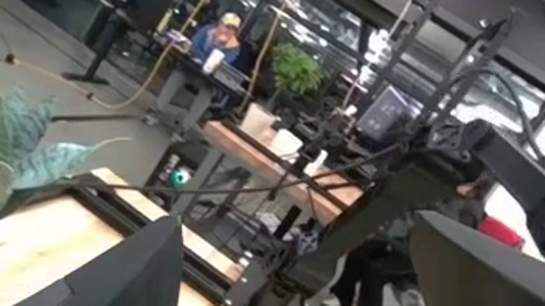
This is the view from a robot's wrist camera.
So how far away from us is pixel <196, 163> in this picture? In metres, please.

approximately 2.827 m

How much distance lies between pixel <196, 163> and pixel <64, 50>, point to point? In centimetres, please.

approximately 250.3 cm

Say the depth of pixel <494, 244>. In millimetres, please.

approximately 88 mm

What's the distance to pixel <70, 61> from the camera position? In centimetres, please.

approximately 453.0 cm

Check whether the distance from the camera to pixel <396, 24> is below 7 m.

yep

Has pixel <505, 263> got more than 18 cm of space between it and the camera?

nope

